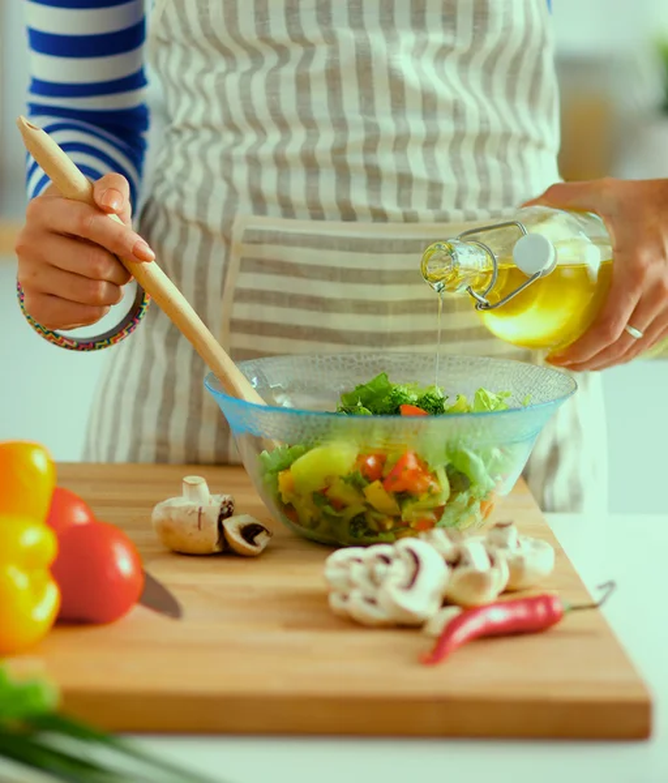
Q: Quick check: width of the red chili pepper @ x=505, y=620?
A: 19 mm
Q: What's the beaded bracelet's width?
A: 76 mm
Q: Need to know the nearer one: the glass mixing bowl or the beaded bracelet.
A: the glass mixing bowl
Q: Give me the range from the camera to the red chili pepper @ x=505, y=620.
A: 1005 mm
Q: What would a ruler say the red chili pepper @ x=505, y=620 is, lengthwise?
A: 111 mm
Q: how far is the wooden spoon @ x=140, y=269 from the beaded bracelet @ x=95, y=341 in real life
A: 136 mm
